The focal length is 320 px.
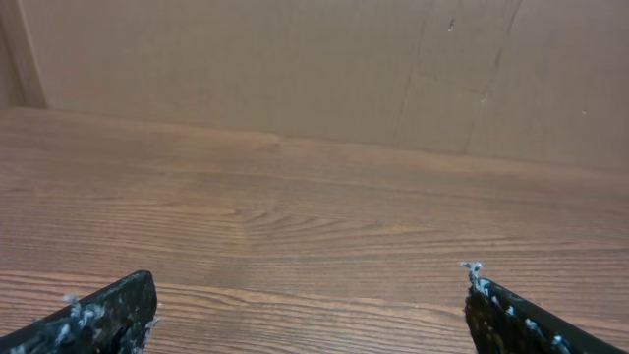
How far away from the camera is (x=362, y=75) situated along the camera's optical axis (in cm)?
57.4

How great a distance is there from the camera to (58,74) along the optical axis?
22.90 inches

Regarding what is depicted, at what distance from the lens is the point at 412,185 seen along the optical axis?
0.508 m

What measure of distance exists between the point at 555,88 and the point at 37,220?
809mm

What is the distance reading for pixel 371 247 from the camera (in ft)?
1.218

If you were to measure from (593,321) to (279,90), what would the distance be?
0.532 m

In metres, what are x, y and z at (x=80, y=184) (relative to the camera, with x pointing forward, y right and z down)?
(0.414, -0.308, 0.009)

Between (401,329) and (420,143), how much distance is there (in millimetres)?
430

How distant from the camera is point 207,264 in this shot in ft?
1.055

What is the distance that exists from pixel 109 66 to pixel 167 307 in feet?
1.634

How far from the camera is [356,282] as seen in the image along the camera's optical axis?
1.053 ft

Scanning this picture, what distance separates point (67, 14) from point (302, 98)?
41.9 cm

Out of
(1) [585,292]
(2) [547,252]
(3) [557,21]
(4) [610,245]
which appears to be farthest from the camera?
(3) [557,21]

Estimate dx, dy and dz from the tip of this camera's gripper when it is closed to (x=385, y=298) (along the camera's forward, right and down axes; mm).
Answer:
(213, 69, 83)

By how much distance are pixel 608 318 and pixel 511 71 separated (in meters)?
0.418

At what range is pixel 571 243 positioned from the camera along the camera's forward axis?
0.418 meters

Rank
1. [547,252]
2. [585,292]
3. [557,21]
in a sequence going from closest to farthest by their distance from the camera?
1. [585,292]
2. [547,252]
3. [557,21]

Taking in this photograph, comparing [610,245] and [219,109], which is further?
[219,109]

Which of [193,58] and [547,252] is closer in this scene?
[547,252]

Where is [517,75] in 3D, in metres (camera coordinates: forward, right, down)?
(0.570, 0.363, -0.185)

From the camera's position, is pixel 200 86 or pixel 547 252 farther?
pixel 200 86

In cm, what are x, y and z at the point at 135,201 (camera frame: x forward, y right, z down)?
(39.6, -22.5, 2.9)

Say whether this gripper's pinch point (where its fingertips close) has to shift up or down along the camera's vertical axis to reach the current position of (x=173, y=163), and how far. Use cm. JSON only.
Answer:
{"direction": "up", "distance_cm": 5.5}

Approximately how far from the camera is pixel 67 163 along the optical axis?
1.484 feet

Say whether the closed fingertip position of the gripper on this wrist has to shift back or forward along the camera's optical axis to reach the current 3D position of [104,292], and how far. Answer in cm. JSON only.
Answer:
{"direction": "back", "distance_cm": 2.0}

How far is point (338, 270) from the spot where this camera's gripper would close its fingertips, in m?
0.247

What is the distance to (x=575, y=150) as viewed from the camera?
0.639 meters
